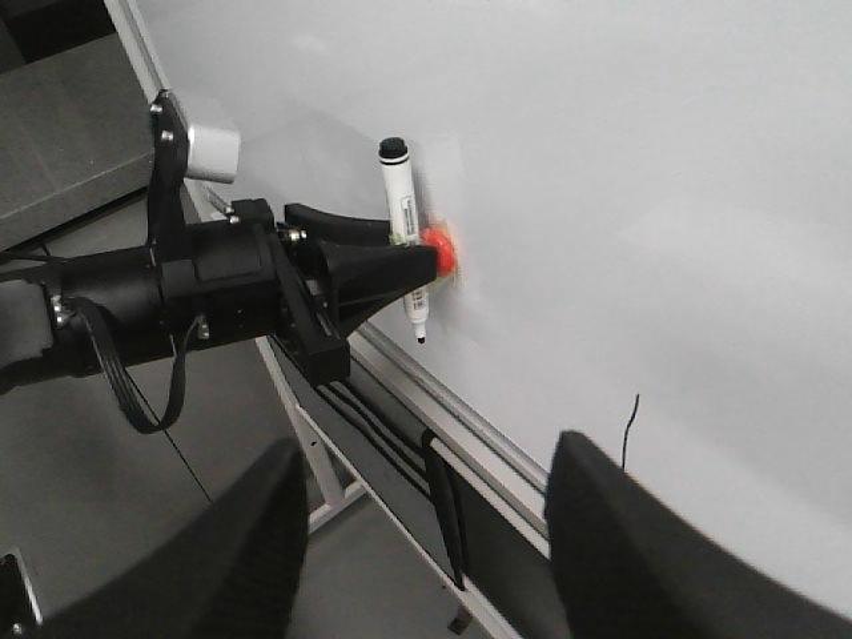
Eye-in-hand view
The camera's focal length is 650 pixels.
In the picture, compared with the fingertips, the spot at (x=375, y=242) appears higher.
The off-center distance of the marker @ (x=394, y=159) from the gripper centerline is 16 millimetres left.
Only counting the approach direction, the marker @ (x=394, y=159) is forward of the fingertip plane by 232 millimetres.
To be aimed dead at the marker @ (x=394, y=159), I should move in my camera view up.
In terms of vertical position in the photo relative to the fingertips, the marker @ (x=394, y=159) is further up.
